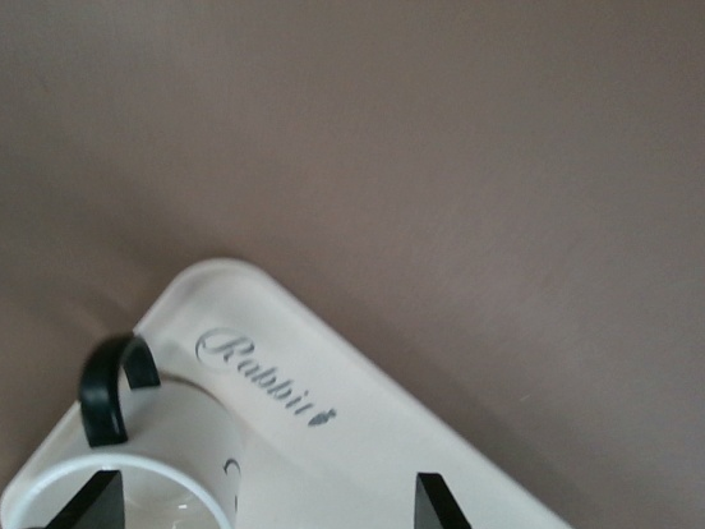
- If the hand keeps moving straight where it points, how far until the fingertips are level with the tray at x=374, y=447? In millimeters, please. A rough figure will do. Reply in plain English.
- Only counting the approach direction, the tray at x=374, y=447 is forward of the fingertip plane by 119 millimeters.
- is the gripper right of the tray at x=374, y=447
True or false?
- False
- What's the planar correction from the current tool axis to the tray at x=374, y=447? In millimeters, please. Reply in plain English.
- To center the tray at x=374, y=447 on the tool axis, the gripper moves 53 millimeters right and 26 millimeters down.
